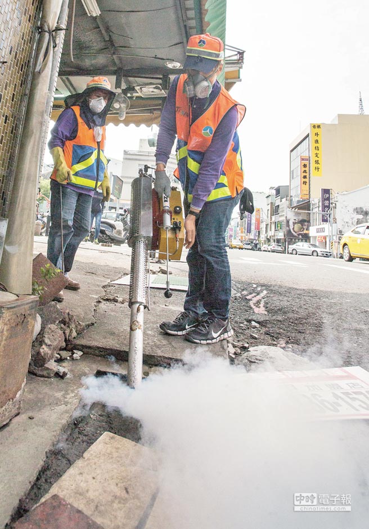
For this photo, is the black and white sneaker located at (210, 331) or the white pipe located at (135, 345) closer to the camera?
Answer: The white pipe.
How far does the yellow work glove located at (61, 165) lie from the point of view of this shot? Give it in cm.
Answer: 249.0 centimetres.
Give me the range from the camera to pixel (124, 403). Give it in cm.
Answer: 147.0 centimetres.
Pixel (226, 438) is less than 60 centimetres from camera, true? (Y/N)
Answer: N.
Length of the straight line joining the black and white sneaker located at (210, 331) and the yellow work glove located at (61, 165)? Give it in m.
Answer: 1.438 metres.
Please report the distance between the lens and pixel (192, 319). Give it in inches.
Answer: 92.0 inches.
